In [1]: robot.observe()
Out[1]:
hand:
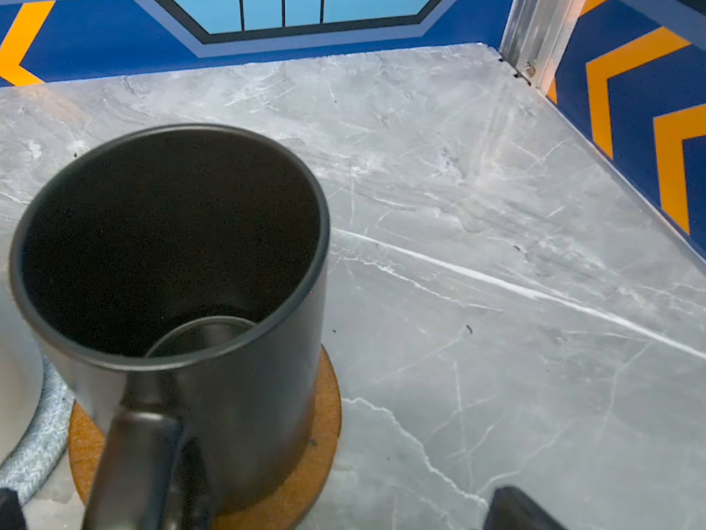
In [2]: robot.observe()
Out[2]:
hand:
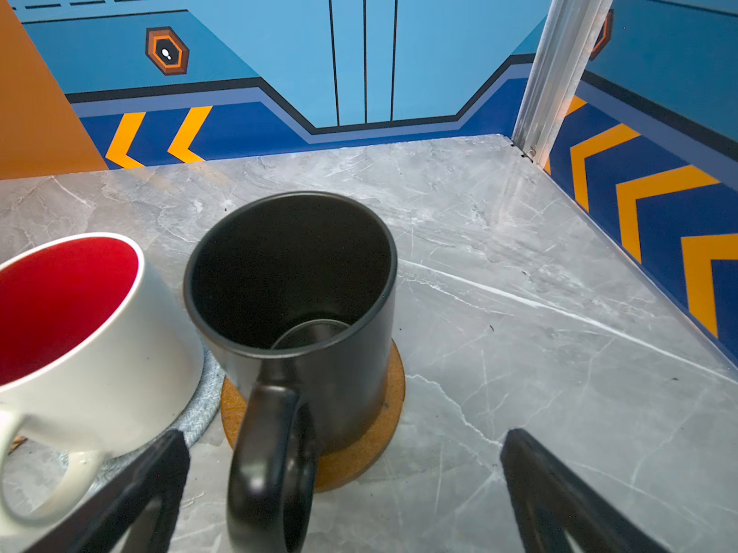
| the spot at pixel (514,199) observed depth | 33 centimetres |
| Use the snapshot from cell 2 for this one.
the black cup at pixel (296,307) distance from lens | 19 centimetres |
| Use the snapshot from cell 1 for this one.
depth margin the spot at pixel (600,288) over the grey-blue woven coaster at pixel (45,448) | 9 centimetres |
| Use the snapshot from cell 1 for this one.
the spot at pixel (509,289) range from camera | 25 centimetres |
